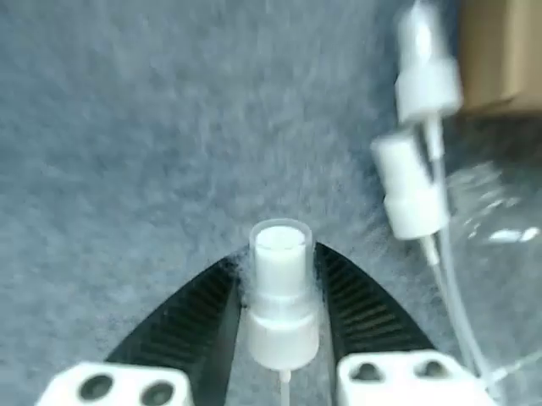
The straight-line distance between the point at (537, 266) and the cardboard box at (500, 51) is 0.10 metres.
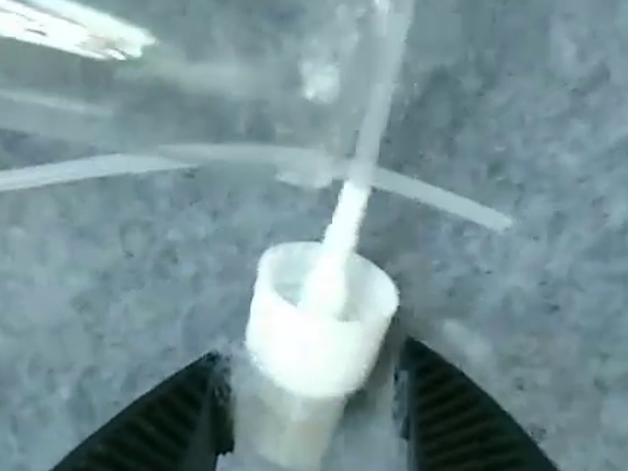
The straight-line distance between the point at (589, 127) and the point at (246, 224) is 0.06 metres.
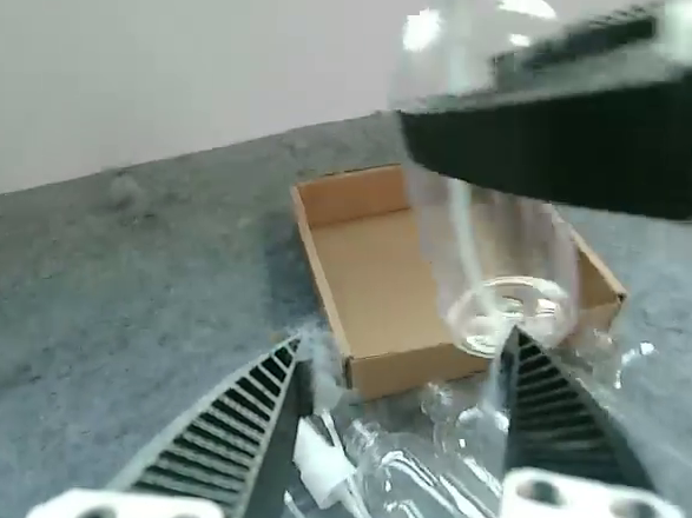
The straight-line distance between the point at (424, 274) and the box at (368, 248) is 0.04 metres.
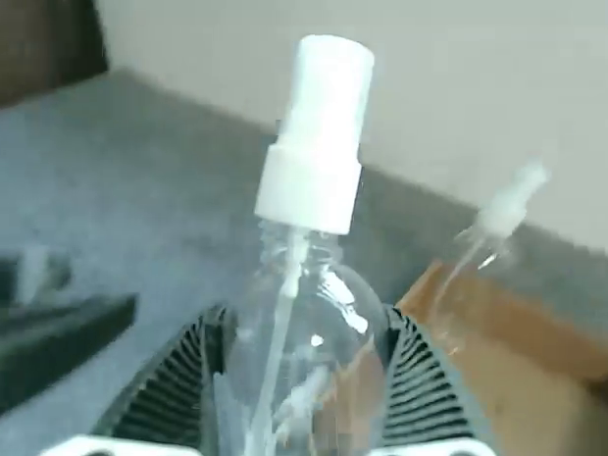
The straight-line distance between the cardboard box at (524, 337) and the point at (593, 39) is 0.22 metres.
